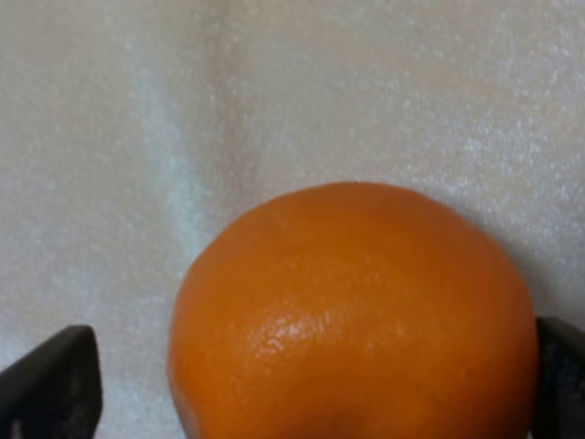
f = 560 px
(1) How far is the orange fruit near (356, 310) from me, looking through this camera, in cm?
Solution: 9.3
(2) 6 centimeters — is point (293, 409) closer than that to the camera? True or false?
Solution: False.
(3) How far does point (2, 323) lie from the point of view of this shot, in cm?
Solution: 15.9
